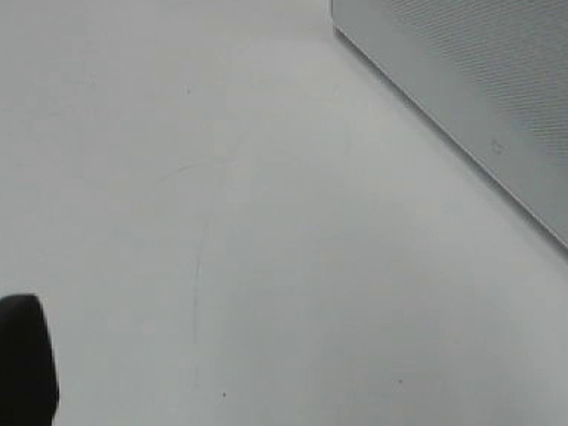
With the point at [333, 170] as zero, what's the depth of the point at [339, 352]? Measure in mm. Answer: -74 mm
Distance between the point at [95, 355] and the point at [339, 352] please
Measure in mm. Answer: 130 mm
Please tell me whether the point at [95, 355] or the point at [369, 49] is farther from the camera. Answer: the point at [369, 49]
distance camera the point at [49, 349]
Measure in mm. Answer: 128 mm
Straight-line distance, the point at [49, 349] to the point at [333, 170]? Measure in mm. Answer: 355 mm
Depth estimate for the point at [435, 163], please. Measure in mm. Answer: 471 mm
